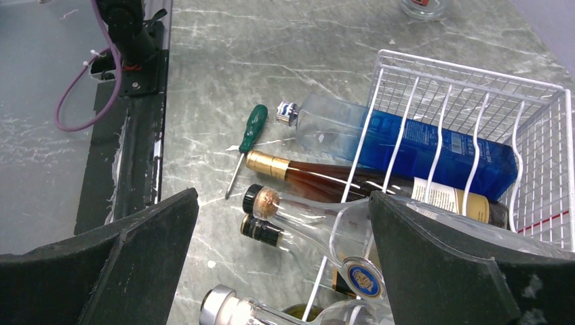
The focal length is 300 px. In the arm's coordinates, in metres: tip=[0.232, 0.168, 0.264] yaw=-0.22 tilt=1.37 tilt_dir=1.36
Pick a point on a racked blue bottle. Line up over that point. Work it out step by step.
Racked blue bottle: at (328, 118)
Spot straight below the gripper: (298, 273)
Offset right in the picture: about 0.043 m
Offset up in the picture: about 0.182 m
Picture right, in the arm's axes = (cos(yaw), sin(yaw)) = (cos(-0.22), sin(-0.22)) = (0.976, -0.218)
Picture up, in the arm's axes = (-sin(yaw), cos(yaw)) = (0.218, 0.976)
Move = offset right * picture right + offset up * picture up = 0.043 * (0.976, -0.218) + 0.182 * (0.218, 0.976) = (0.082, 0.168) m
New position = tip + move = (0.232, 0.168) + (0.082, 0.168) = (0.314, 0.336) m
Length of the move = sqrt(0.082^2 + 0.168^2) = 0.187 m
Lined up before moving (within 0.02 m)? 0.187 >= 0.02, so no
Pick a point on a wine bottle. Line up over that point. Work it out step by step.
Wine bottle: at (318, 179)
Spot straight below the gripper: (298, 273)
Offset right in the picture: about 0.028 m
Offset up in the picture: about 0.109 m
Picture right, in the arm's axes = (cos(yaw), sin(yaw)) = (cos(-0.22), sin(-0.22)) = (0.976, -0.218)
Picture up, in the arm's axes = (-sin(yaw), cos(yaw)) = (0.218, 0.976)
Move = offset right * picture right + offset up * picture up = 0.028 * (0.976, -0.218) + 0.109 * (0.218, 0.976) = (0.051, 0.100) m
New position = tip + move = (0.232, 0.168) + (0.051, 0.100) = (0.283, 0.268) m
Length of the move = sqrt(0.051^2 + 0.100^2) = 0.112 m
Lined up before moving (within 0.02 m)? 0.112 >= 0.02, so no
